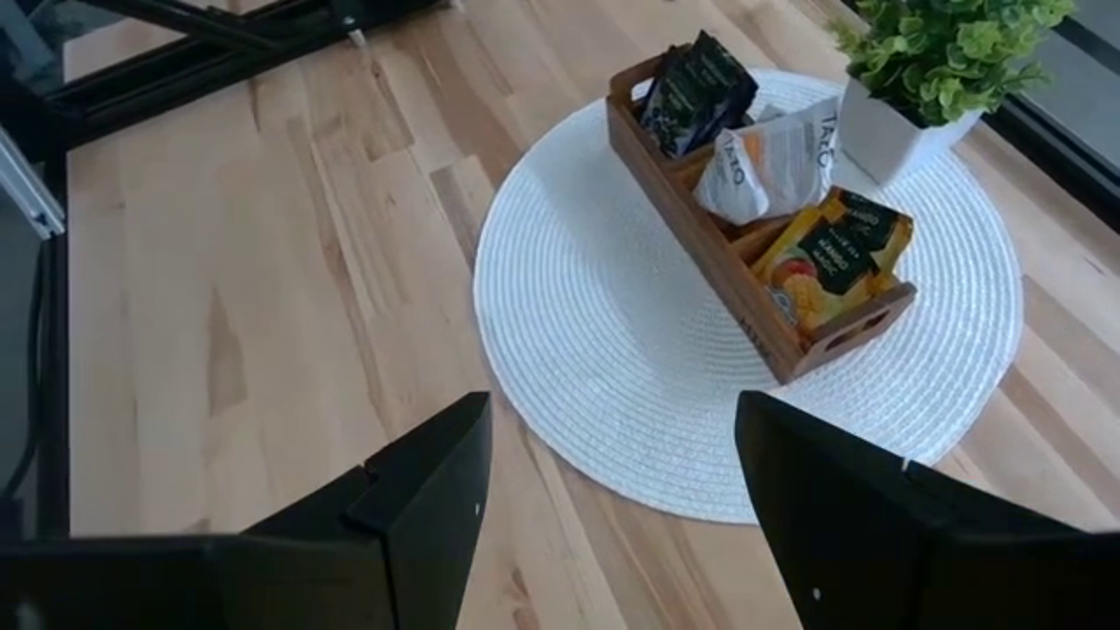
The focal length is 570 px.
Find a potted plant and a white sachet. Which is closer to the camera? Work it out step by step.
Potted plant: pixel (935, 69), depth ~ 32.4 cm
White sachet: pixel (767, 174), depth ~ 37.2 cm
Depths: 32.4 < 37.2
Closer: potted plant
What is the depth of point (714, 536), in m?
0.34
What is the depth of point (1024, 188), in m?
0.41
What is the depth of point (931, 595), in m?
0.06
